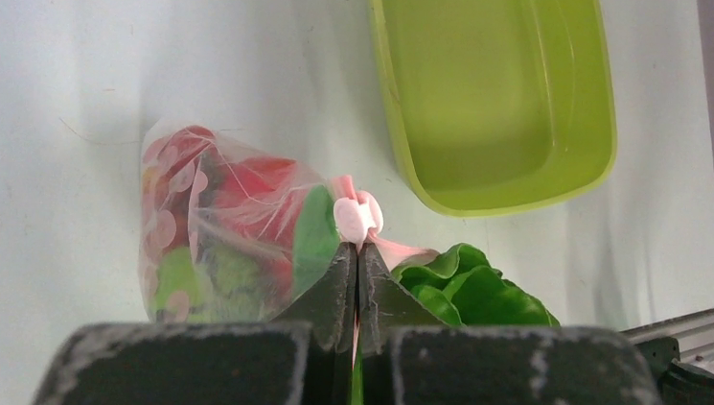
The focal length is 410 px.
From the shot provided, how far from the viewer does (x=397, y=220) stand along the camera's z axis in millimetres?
481

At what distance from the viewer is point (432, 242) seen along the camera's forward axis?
49.3 cm

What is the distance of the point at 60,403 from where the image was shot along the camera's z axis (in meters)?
0.031

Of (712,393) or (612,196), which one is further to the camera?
(612,196)

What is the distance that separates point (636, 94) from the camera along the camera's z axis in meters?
0.592

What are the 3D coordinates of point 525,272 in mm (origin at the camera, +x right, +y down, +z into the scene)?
(219, 90, 530)

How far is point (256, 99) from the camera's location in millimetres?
437

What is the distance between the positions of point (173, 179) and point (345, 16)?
0.272 metres

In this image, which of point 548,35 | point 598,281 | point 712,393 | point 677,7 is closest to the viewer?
point 712,393

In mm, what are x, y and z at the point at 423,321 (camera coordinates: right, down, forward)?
(13, 24, 82)

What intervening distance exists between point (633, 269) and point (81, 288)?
0.684 m

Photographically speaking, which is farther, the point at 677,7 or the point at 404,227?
the point at 677,7

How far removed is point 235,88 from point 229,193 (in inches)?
7.47

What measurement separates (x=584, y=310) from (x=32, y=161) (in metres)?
0.660

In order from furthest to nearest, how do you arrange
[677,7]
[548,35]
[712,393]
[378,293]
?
[677,7] > [548,35] > [712,393] > [378,293]

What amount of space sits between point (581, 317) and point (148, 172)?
560mm

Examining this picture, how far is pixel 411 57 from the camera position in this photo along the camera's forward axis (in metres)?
0.488

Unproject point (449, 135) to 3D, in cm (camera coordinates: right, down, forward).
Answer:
(11.2, -8.1, 49.8)

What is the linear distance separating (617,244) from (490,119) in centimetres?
26.7

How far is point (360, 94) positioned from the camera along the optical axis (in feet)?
1.545

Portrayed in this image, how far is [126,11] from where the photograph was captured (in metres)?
0.404

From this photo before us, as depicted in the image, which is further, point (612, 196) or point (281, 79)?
point (612, 196)

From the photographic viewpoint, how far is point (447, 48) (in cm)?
50.1
